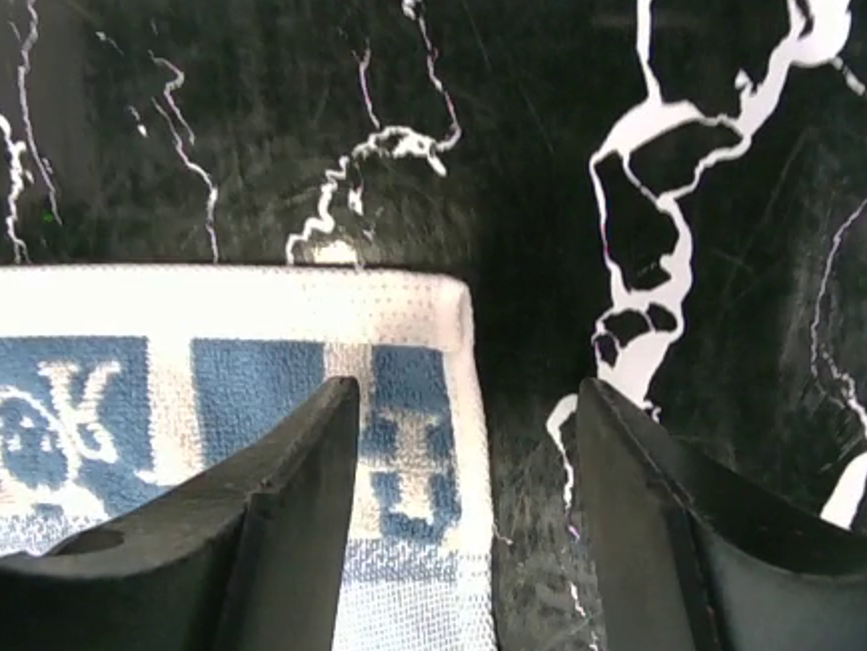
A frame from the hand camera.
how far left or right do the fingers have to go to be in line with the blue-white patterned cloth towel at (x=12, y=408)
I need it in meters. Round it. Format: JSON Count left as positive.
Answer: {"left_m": 0.10}
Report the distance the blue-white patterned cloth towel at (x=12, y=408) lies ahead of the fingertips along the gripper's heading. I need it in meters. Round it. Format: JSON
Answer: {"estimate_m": 0.01}
